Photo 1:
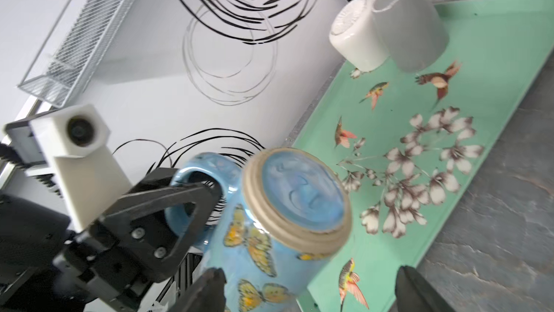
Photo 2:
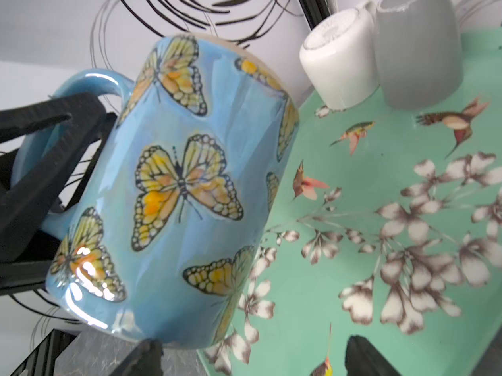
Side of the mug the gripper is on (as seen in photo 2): right
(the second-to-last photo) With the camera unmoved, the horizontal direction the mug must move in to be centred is left.
